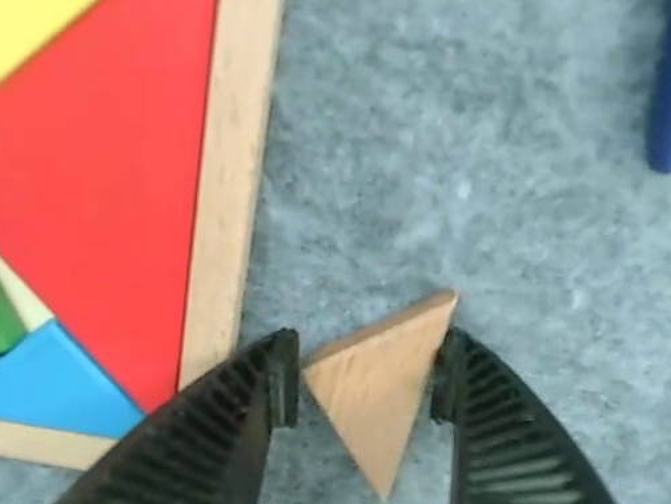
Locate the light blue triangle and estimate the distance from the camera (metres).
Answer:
(44, 382), 0.119 metres

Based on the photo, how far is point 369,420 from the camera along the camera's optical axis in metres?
0.120

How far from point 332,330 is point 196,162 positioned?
0.044 metres

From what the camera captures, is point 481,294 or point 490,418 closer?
point 490,418

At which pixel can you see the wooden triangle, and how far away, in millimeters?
(382, 387), 118 millimeters

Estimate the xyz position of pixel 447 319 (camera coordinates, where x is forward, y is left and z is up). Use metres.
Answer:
(0.115, -0.021, -0.013)

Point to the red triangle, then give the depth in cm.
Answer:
(97, 222), 10.8 cm

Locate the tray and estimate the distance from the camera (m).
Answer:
(245, 142), 0.102 m

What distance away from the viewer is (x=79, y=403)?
121 mm

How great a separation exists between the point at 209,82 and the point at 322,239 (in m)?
0.036

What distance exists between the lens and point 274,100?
0.109m

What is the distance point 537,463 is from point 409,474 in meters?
0.054

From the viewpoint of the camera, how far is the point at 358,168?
0.112m

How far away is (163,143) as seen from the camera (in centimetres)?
10.3

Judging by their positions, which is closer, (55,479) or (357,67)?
(357,67)

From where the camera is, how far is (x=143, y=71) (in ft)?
0.323

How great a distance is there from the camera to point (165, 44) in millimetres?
97

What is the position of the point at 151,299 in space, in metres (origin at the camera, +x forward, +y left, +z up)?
(0.113, 0.034, -0.009)

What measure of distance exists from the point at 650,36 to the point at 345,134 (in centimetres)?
5.5

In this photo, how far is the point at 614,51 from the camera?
0.340 feet
